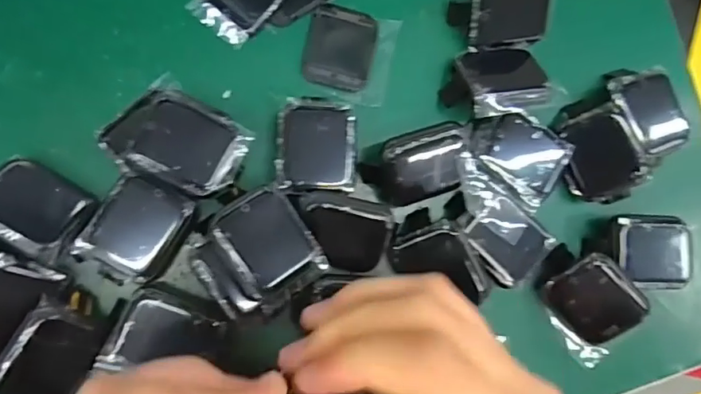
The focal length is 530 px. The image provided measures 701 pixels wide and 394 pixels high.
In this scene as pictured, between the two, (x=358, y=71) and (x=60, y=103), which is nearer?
(x=60, y=103)

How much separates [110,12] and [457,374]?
216mm

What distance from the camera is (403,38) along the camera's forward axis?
268 millimetres

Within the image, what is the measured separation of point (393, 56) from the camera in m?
0.267

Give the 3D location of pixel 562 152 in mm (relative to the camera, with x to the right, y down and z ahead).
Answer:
(103, -22, 261)

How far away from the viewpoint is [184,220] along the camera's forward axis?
227mm

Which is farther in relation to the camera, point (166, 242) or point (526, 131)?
point (526, 131)

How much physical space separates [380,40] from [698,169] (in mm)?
197

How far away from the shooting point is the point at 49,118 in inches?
8.98

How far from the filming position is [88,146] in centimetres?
23.4

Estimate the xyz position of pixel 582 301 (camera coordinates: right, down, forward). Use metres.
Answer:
(0.112, 0.051, 0.262)

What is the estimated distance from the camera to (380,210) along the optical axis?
24.2cm

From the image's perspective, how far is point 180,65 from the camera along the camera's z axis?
244 millimetres

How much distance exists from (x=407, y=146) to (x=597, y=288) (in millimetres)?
115

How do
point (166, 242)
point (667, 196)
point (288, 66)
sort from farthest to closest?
point (667, 196) > point (288, 66) > point (166, 242)

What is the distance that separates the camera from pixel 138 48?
24.0 cm

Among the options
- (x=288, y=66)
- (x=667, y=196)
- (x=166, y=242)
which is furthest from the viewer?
(x=667, y=196)

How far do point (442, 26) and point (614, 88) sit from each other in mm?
93

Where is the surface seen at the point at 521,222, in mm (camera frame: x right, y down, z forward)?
(81, 12, 254)

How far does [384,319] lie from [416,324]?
0.010 meters

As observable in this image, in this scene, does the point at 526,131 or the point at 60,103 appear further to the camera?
the point at 526,131

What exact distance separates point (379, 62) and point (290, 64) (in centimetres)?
4.5

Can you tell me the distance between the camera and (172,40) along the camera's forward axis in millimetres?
244
